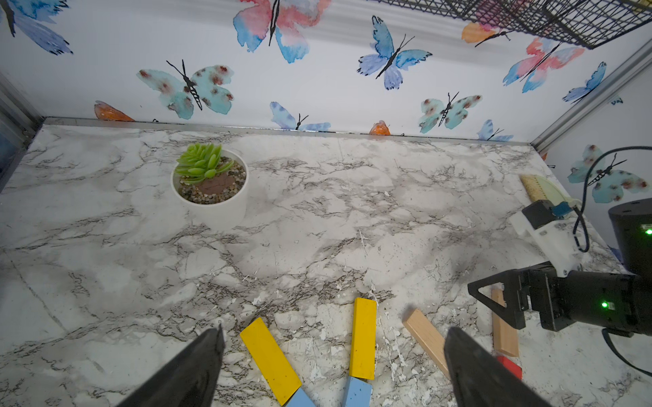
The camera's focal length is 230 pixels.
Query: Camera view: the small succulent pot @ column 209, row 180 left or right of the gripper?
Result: Left.
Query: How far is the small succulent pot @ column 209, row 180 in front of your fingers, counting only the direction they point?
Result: Roughly 8.4 in.
